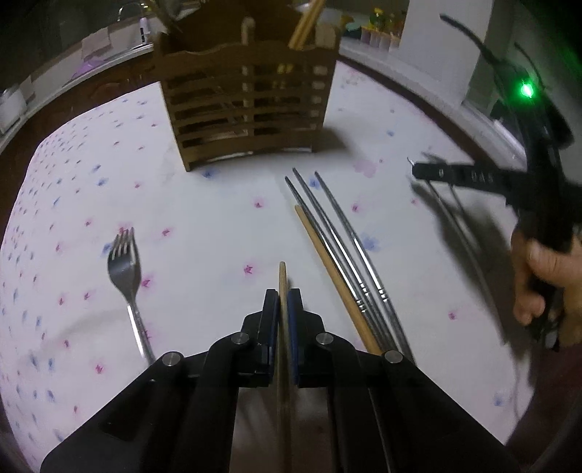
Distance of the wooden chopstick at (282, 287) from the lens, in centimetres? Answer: 13.2 centimeters
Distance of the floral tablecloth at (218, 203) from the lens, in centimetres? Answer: 17.8 centimeters
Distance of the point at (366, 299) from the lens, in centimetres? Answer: 14.3 centimeters
